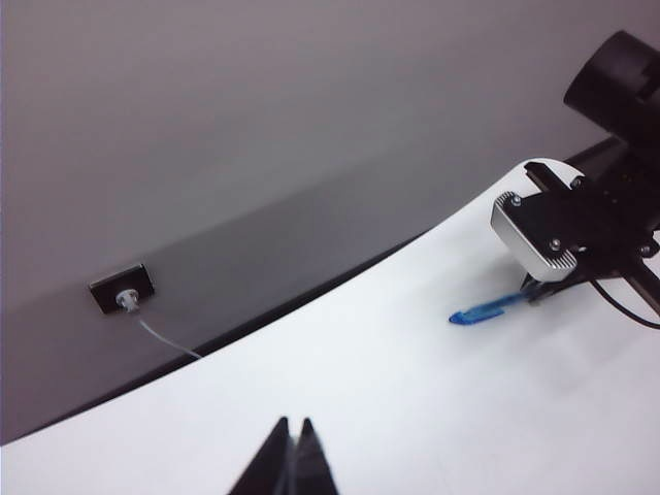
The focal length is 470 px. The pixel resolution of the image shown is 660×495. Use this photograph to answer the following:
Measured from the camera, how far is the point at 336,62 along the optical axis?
694 mm

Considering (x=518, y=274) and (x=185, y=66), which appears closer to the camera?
(x=518, y=274)

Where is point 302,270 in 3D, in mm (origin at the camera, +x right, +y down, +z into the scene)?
(-81, 49, 1045)

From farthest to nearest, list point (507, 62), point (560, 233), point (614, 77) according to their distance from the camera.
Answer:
1. point (507, 62)
2. point (560, 233)
3. point (614, 77)

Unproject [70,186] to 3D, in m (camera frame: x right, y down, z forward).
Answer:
(-0.338, -0.079, 0.594)

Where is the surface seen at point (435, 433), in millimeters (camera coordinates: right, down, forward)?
(75, 144, 365)

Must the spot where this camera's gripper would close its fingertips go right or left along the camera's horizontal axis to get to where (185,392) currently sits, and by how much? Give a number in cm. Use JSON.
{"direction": "left", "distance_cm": 11.2}

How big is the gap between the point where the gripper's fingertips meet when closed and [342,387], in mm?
296

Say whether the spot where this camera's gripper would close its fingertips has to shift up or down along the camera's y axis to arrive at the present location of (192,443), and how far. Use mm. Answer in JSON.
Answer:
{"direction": "down", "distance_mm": 106}

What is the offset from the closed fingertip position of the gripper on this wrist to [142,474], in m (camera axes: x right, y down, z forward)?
(-0.129, 0.122, 0.237)

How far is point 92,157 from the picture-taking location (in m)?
0.582

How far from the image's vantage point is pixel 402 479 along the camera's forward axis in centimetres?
34.3

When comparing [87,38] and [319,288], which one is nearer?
[87,38]

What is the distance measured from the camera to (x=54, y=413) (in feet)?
3.002

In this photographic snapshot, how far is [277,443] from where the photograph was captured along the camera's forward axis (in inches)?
3.39

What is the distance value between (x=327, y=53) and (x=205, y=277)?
1.494 ft

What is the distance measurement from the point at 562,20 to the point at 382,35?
1.480 feet

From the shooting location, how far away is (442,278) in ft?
1.496

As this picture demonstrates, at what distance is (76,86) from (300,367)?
39.2 centimetres

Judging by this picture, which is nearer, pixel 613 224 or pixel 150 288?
pixel 613 224

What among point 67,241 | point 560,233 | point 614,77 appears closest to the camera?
point 614,77

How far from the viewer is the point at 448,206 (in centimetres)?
122.0

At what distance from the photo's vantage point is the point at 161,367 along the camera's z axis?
3.288 ft

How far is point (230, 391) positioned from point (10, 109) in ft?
1.251

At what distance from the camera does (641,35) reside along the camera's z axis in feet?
3.786

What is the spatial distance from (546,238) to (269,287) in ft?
2.506

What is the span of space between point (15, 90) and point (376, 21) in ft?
1.531
